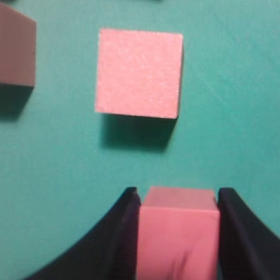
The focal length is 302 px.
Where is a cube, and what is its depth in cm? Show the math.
Pixel: (177, 237)
Edge pixels: (138, 232), (219, 236)
Size in the image = sqrt((219 - 138)**2 + (236 - 232)**2) = 81 px
Real size ~ 2.7 cm
Depth = focal length * real size / size in the image = 302 * 2.7 / 81 = 10.1 cm
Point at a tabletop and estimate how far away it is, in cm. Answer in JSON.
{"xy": [277, 107], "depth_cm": 14.1}
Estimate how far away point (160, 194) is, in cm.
12.3
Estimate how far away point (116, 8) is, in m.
0.137
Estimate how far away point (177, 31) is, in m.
0.138
